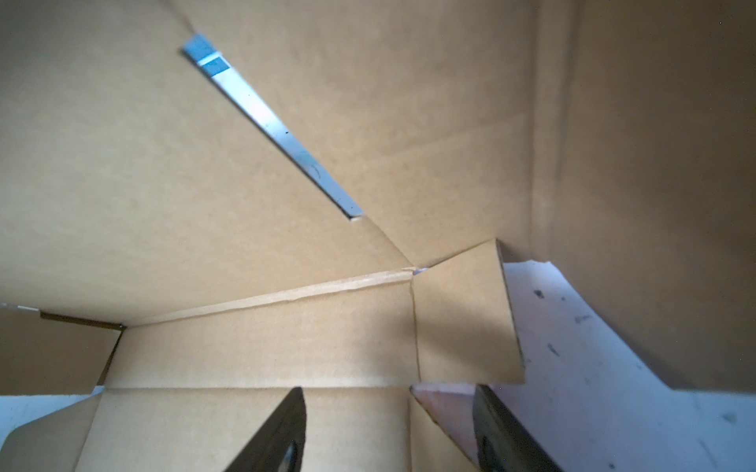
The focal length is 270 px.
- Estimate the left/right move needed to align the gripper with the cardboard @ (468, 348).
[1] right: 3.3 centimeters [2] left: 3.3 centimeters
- 1
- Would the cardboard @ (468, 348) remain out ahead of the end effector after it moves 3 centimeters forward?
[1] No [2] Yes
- 1
